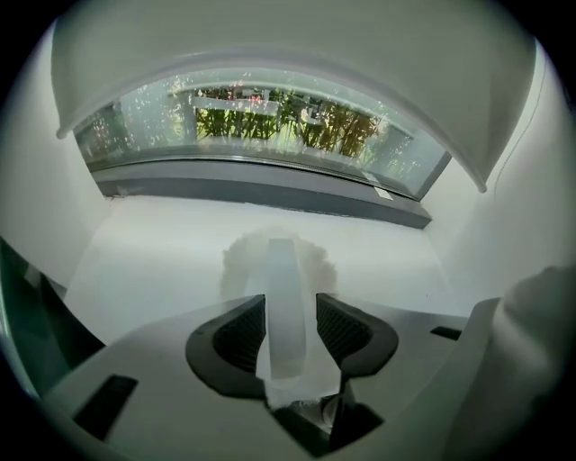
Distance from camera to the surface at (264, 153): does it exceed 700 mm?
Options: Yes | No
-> No
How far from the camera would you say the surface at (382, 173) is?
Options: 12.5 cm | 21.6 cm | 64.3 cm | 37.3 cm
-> 37.3 cm
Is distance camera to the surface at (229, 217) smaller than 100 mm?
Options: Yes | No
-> No
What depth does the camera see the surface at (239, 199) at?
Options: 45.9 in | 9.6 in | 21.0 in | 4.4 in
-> 9.6 in
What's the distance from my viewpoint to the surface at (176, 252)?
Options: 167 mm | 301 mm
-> 167 mm
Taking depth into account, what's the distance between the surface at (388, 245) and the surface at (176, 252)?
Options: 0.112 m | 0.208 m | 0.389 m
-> 0.389 m
